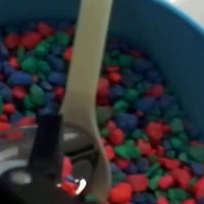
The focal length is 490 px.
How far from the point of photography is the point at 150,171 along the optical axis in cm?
21.2

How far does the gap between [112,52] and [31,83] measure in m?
0.036

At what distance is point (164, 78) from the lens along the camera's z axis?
0.698 feet

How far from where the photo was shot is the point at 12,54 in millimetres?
197

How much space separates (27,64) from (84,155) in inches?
1.88

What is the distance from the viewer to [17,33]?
196 mm

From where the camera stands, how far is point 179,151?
21.5 cm

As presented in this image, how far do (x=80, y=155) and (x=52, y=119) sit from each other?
0.072ft

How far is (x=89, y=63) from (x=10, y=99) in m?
0.048

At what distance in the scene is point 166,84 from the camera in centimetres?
21.5

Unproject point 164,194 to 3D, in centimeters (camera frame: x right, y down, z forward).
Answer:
(2.6, 3.9, 20.9)

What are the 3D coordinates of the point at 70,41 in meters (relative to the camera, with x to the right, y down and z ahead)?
(-0.013, -0.025, 0.199)

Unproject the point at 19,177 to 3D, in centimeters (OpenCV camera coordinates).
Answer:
(-2.0, 1.8, 11.7)

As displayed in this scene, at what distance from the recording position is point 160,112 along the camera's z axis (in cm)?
21.4

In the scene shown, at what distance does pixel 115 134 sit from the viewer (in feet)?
0.681

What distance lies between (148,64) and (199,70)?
0.022 metres

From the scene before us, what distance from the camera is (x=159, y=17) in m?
0.186
